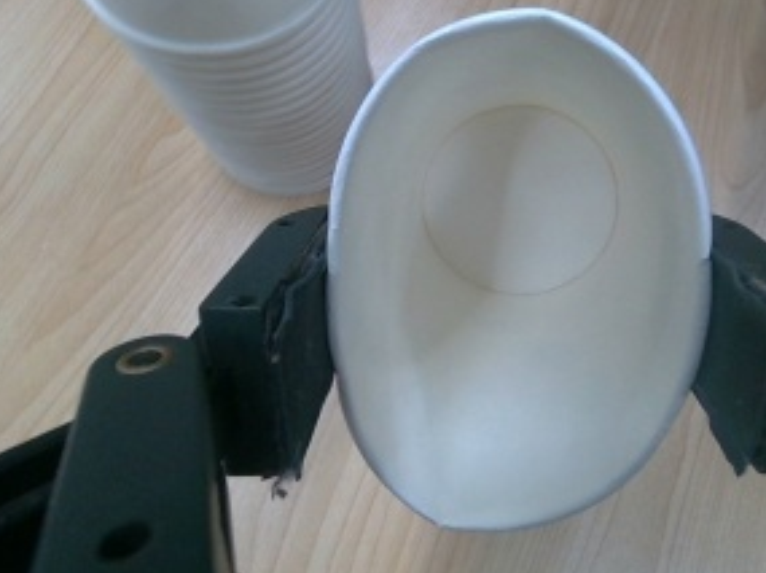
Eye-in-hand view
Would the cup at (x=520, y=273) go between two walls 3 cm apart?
no
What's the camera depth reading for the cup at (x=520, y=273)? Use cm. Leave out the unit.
15.3
